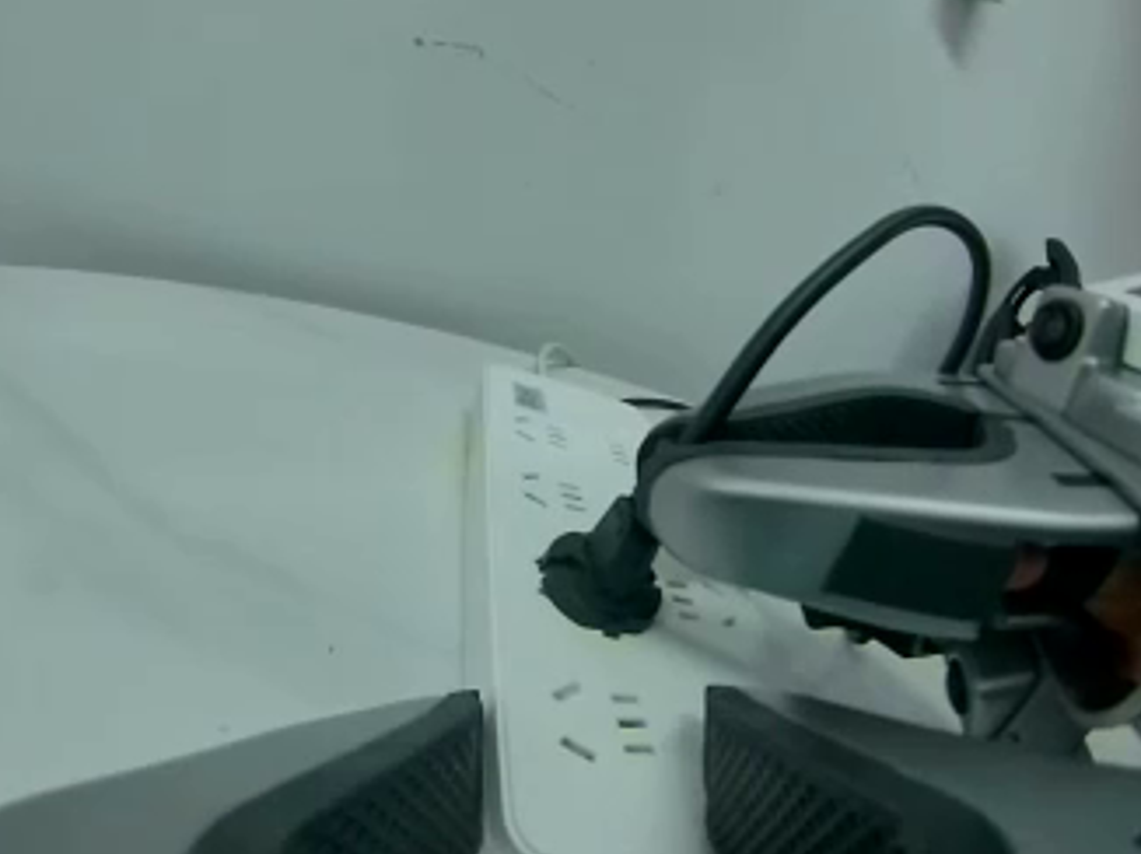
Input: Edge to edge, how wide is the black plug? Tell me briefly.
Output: I'd say 27 mm.
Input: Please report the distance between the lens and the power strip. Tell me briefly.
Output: Roughly 103 mm from the viewpoint.
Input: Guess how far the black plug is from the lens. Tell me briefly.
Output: About 120 mm from the camera.
